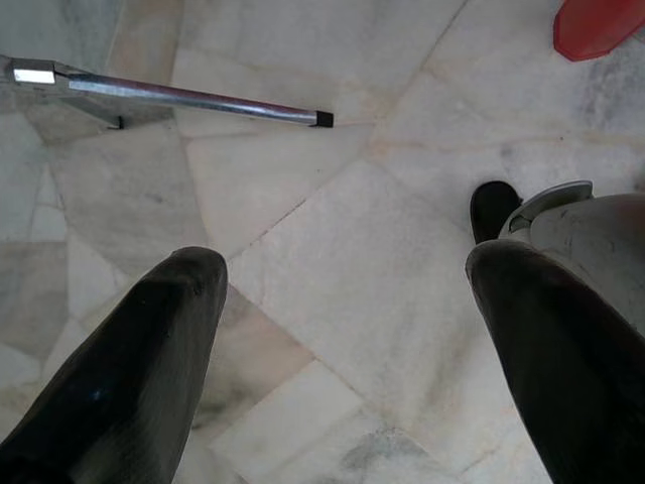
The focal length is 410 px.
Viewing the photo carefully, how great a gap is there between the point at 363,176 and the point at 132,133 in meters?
0.428

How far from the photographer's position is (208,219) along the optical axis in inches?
28.30

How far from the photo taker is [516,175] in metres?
0.589

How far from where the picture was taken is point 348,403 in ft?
2.293

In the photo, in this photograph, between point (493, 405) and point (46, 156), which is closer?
point (493, 405)

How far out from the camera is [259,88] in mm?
662

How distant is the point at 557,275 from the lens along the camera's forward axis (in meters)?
0.076

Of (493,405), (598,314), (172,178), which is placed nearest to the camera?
(598,314)

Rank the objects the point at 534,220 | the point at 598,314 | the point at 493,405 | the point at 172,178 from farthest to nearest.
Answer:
the point at 172,178
the point at 493,405
the point at 534,220
the point at 598,314

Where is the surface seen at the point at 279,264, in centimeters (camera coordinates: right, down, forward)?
(-8.0, 4.1, 70.0)

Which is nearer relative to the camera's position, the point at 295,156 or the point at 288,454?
the point at 295,156

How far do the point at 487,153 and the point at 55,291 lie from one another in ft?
2.868

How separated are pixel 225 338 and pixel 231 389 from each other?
0.329 ft

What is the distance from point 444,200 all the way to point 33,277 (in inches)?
33.51

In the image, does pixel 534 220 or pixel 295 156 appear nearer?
pixel 534 220

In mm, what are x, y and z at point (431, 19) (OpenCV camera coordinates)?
(150, -315, 581)

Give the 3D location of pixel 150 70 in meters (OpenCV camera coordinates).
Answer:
(-0.307, -0.298, 0.710)

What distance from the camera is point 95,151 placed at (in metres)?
0.764

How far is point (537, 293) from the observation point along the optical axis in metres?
0.075

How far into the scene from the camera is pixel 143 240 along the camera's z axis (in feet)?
2.502

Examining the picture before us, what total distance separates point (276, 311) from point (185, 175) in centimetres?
28.5

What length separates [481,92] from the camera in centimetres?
57.6

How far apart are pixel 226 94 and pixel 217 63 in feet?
0.177
